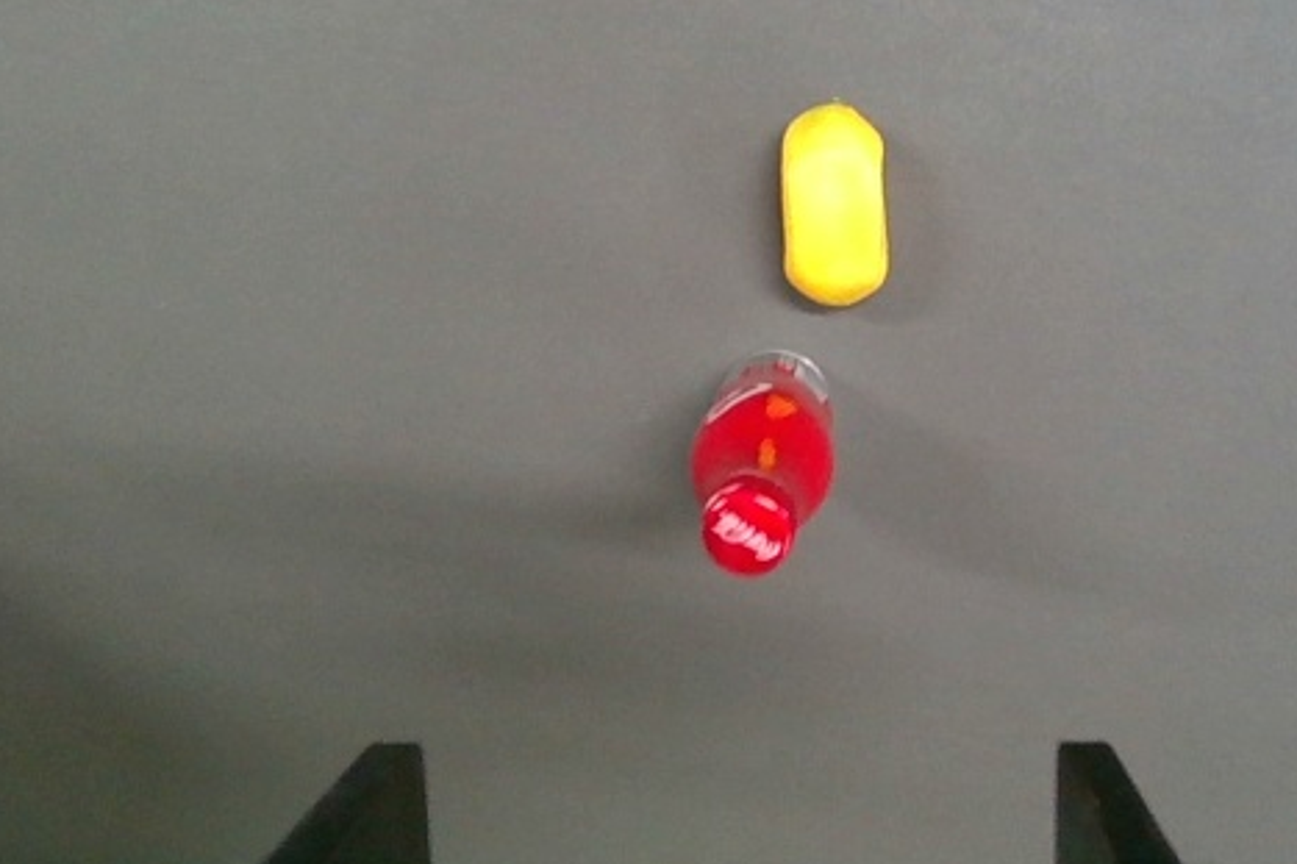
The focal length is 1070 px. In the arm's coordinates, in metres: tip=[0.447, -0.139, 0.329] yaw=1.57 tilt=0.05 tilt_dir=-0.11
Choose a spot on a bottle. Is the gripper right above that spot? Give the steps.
Bottle: at (762, 457)
Spot straight below the gripper: (770, 465)
Gap right in the picture ≈ -0.003 m
Gap up in the picture ≈ -0.001 m
Picture right, in the arm's axes = (cos(yaw), sin(yaw)) = (cos(1.57), sin(1.57)) = (0.001, 1.000)
Picture up, in the arm's axes = (-sin(yaw), cos(yaw)) = (-1.000, 0.001)
Move = gap right × picture right + gap up × picture up = -0.003 × (0.001, 1.000) + (-0.001) × (-1.000, 0.001) = (0.001, -0.003) m
Goal = tip + move = (0.447, -0.139) + (0.001, -0.003) = (0.448, -0.142) m
Distance to move = √(0.001² + (-0.003)²) = 0.003 m
Lined up (within 0.02 m)? 0.003 < 0.02, so yes
